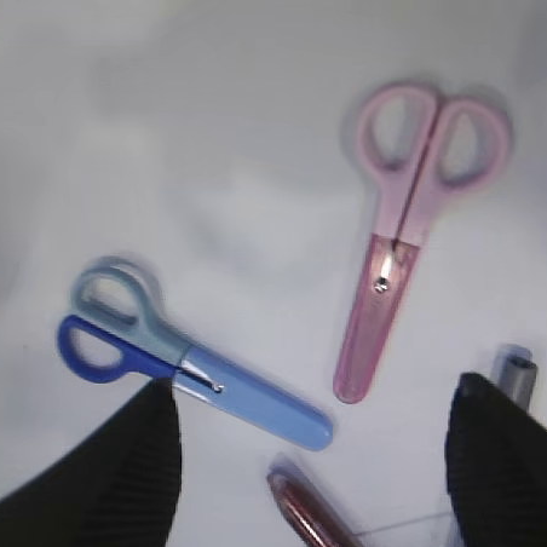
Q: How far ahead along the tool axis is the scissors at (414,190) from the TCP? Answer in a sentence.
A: The approach depth from the fingertips to the scissors at (414,190) is about 4.0 inches.
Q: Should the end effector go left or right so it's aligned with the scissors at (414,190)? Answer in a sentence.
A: To reach the scissors at (414,190), the hand has to go right.
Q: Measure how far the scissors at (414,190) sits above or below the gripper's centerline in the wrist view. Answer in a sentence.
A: According to the wrist camera, the scissors at (414,190) sit relative to the claw's center line at 0.4 inches up.
